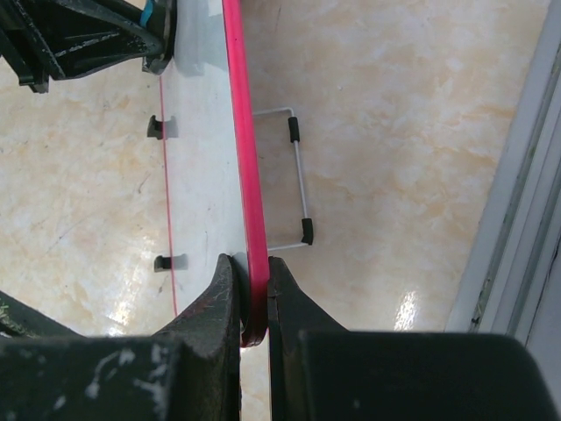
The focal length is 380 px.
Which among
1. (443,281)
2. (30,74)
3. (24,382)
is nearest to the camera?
(24,382)

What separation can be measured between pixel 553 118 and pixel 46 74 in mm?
454

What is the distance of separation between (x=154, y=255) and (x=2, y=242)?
226 millimetres

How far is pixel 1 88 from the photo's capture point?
0.526m

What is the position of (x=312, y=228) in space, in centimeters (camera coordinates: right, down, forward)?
(3.2, 1.8, 38.6)

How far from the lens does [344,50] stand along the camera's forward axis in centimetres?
41.5

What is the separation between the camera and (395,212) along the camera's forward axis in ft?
1.223

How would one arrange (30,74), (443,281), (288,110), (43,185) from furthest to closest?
(43,185)
(288,110)
(443,281)
(30,74)

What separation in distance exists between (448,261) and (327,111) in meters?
0.193

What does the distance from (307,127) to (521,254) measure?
248 mm

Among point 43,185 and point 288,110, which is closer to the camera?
point 288,110

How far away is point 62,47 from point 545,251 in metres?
0.463

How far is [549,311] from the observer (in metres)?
0.363

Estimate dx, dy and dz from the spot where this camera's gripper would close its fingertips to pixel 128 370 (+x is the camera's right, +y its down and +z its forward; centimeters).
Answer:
(-0.6, -0.8, -11.7)

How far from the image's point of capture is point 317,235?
1.266ft

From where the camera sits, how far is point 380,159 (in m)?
0.385

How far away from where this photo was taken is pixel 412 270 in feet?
1.184

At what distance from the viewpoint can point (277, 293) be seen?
0.339ft

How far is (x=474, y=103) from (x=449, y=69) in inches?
1.71

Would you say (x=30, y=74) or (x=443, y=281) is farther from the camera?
(x=443, y=281)

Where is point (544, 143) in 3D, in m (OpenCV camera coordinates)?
(0.258, -0.066, 0.373)

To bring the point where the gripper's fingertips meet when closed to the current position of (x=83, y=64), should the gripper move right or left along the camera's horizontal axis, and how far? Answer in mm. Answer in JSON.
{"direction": "left", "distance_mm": 143}

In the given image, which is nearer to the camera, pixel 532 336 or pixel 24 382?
pixel 24 382

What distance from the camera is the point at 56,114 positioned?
1.619 ft

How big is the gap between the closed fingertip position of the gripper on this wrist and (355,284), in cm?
24.0

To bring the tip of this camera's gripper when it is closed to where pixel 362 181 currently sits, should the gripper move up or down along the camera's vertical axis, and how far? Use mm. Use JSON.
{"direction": "up", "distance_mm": 51}

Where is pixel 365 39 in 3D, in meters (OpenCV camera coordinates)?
(0.091, -0.186, 0.412)
